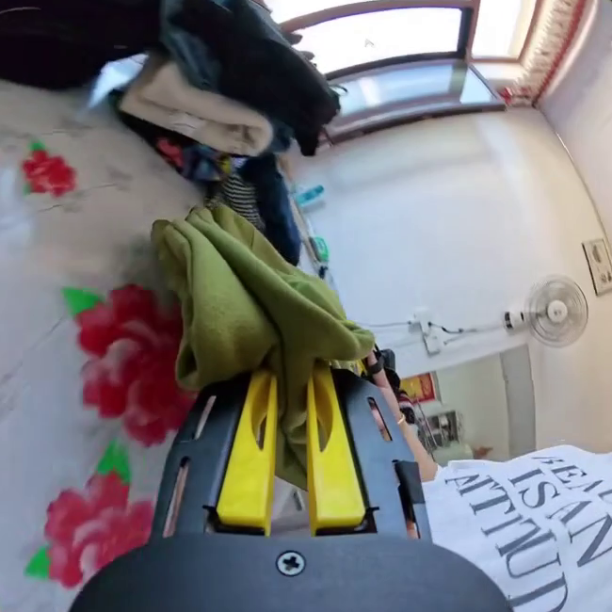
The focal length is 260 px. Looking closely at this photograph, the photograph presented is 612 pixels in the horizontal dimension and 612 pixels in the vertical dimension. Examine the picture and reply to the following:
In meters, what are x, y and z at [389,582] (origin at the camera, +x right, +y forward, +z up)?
(0.018, 0.032, -0.054)

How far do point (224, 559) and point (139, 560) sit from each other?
2.0 centimetres

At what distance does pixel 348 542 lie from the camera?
0.04m

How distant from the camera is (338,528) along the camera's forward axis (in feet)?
0.17

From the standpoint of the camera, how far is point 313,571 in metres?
0.04

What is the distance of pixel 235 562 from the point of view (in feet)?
0.12

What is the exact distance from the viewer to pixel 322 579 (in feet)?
0.11

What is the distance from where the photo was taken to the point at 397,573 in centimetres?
3.3

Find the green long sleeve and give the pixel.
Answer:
(247, 303)

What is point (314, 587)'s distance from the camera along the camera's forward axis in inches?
1.25

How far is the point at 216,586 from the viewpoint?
0.099ft

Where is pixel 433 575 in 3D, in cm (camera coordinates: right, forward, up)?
(2.8, 3.2, -5.4)
